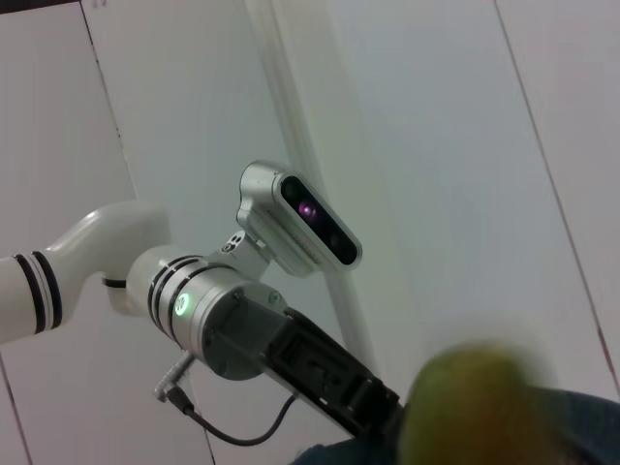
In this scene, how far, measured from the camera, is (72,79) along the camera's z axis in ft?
4.222

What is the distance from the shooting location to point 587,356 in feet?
1.801

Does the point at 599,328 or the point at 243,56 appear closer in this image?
the point at 599,328

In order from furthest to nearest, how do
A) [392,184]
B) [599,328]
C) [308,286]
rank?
[308,286] → [392,184] → [599,328]

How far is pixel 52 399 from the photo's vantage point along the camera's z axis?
124.0 cm

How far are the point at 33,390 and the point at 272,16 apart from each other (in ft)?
3.012

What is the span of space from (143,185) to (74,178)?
147mm

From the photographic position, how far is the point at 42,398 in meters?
1.239

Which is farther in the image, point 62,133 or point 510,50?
point 62,133

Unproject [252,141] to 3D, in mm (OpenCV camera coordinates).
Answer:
(-141, -203, 1284)

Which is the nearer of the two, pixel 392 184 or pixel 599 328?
pixel 599 328

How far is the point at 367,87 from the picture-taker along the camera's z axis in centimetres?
84.0

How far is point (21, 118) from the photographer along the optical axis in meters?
1.268

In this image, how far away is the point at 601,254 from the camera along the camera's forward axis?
1.640 ft

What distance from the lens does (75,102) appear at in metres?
1.282

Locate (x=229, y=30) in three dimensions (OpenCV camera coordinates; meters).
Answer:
(-0.194, -0.452, 1.307)

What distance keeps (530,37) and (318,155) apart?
648 mm

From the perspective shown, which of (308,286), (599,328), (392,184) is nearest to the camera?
(599,328)

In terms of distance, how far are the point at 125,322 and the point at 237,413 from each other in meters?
0.308

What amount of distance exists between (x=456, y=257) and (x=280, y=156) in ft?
2.114

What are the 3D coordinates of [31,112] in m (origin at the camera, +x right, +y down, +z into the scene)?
(-0.612, -0.261, 1.272)

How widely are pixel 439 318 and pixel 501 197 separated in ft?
0.863

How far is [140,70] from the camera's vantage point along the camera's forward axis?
1.295 meters
